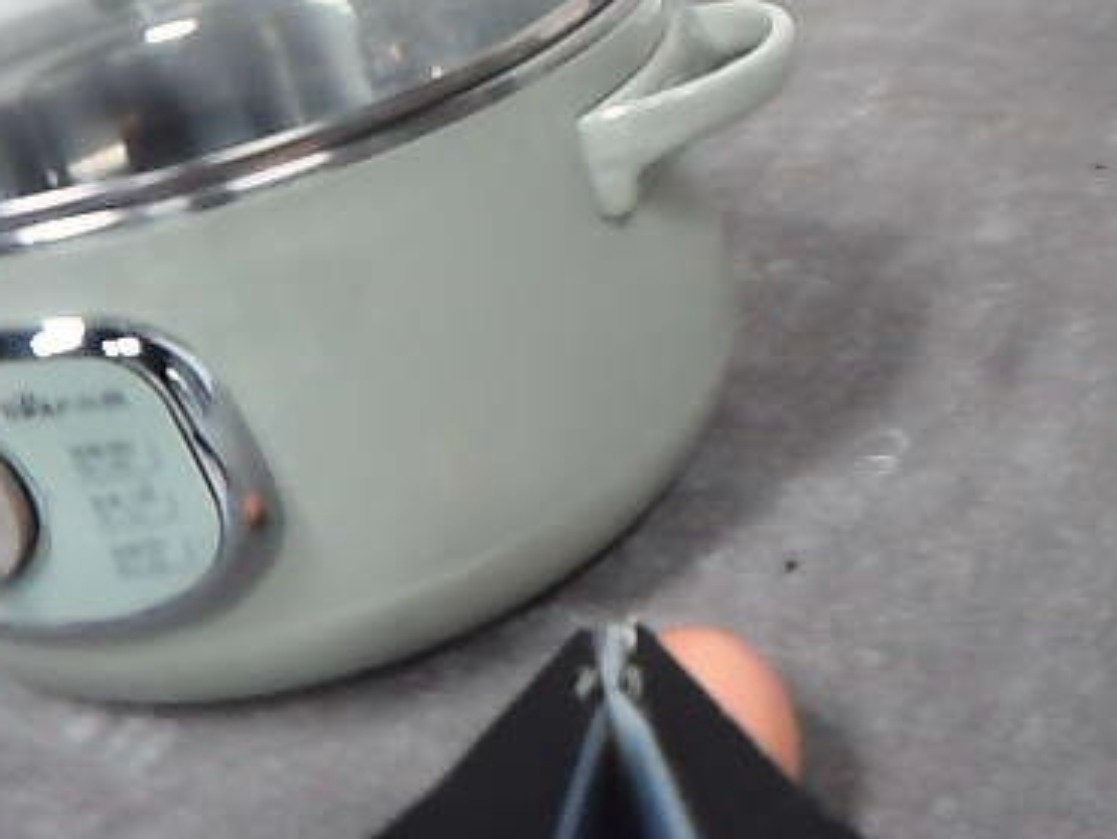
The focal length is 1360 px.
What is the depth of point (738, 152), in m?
0.58
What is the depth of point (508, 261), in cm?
29.1
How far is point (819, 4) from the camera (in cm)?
73.6
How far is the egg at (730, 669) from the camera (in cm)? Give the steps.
Real size ≈ 3.3 cm
Edge pixels: (688, 625), (802, 746)
Size in pixels = √((802 - 688)² + (746 - 625)²) = 166 px
Depth = focal length · real size / size in pixels = 1360 · 3.3 / 166 = 27.0 cm
